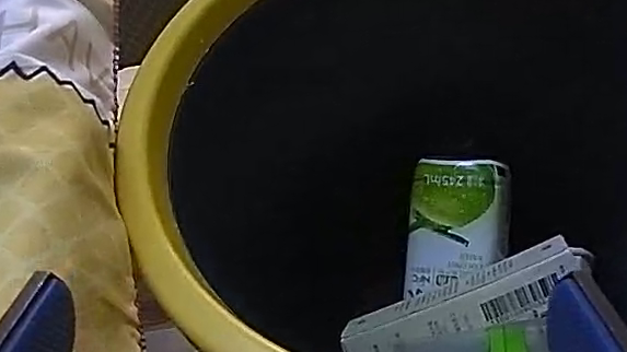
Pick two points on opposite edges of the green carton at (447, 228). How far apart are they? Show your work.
Real span: about 5.1 cm
Edge pixels: (410, 227), (508, 231)
Span in pixels = sqrt((508 - 410)^2 + (231 - 227)^2) = 98 px
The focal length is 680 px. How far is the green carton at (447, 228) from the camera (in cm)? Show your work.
Distance from the camera = focal length * real span / span in pixels = 680 * 5.1 / 98 = 35.4 cm
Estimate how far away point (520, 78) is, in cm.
31.0
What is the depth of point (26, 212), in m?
0.146
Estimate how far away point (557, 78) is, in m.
0.300
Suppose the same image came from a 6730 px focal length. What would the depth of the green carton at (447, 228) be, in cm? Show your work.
Distance from the camera = focal length * real span / span in pixels = 6730 * 5.1 / 98 = 350.2 cm
